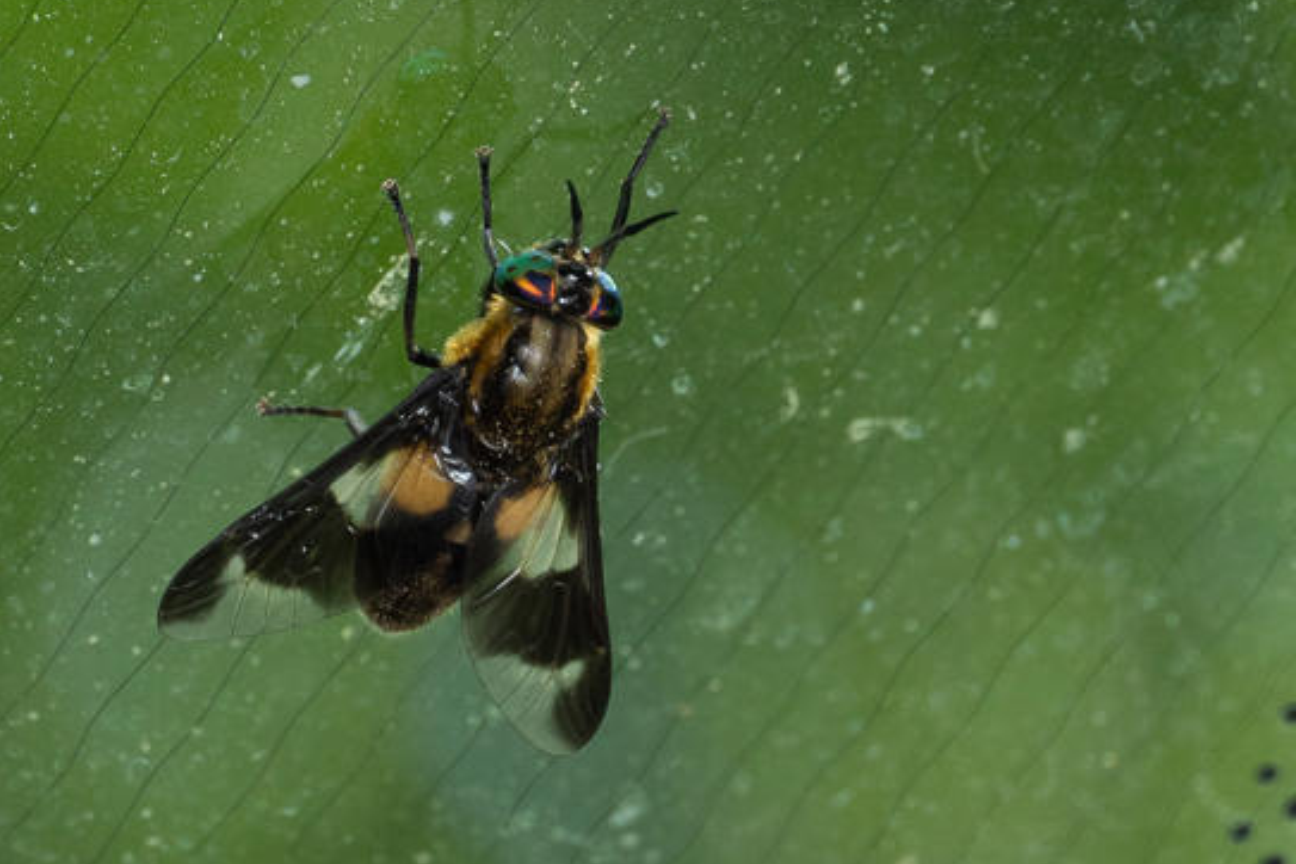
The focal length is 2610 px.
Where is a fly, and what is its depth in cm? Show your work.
Pixel: (459, 488)
Edges: (378, 626), (669, 115)
Apparent size = sqrt((669 - 378)^2 + (626 - 115)^2) = 588 px
True size ≈ 1.2 cm
Depth = focal length * true size / apparent size = 2610 * 1.2 / 588 = 5.3 cm
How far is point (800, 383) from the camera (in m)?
0.061
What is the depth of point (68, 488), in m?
0.057
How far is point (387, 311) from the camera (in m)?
0.058
